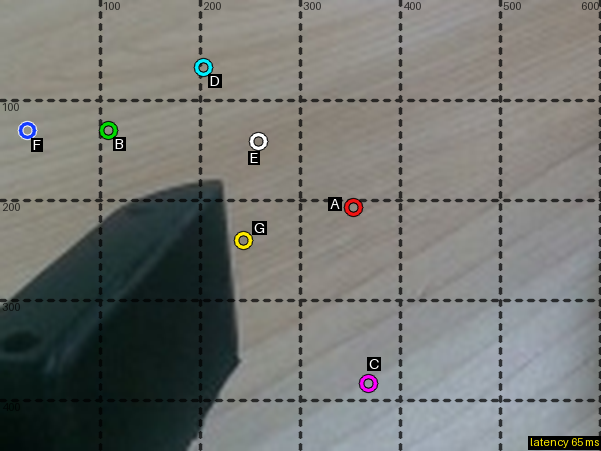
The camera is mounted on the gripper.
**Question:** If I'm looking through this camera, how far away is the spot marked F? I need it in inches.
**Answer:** The distance between the lens and the spot marked F is 9.2 in.

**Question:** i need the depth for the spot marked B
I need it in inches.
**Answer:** From the viewpoint of this photo, the spot marked B is 9.1 in away.

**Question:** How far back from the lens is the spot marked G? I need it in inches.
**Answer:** Along the camera's viewing axis, the spot marked G is 8.2 in out.

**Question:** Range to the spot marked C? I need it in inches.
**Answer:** The z-distance from the camera to the spot marked C is 7.4 in.

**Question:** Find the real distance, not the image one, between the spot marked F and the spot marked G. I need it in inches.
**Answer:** Going straight from the spot marked F to the spot marked G covers 2.7 in.

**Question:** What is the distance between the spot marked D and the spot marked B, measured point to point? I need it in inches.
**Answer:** The estimated distance from the spot marked B to the spot marked D is 1.3 in.

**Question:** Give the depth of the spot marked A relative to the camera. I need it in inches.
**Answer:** The camera depth at the spot marked A is 8.3 in.

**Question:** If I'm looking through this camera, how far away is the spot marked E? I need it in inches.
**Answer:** The distance between the lens and the spot marked E is 8.8 in.

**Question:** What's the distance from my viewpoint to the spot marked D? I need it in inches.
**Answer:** Relative to the camera, the spot marked D sits at a depth of 9.4 in.

